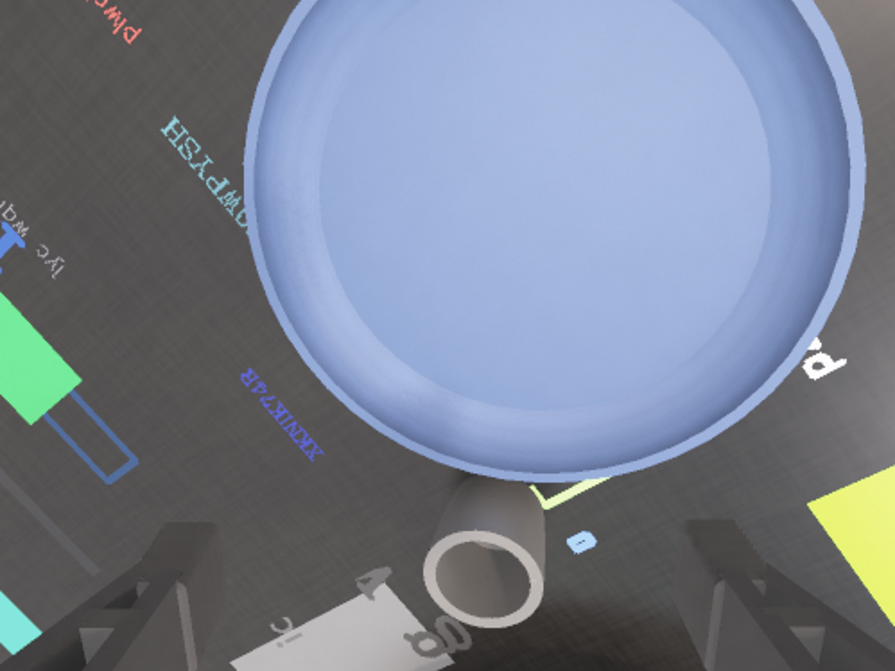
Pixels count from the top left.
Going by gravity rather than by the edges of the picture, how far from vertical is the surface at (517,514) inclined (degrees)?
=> 3°
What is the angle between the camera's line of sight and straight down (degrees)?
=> 25°
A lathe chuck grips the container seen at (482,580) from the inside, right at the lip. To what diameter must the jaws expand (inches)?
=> 1.1 inches
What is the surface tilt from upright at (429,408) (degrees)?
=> 61°
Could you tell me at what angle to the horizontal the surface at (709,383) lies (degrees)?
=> 31°
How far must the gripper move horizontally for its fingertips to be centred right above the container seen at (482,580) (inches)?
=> 3.1 inches
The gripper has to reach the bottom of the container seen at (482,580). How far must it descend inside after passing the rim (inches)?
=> 1.2 inches
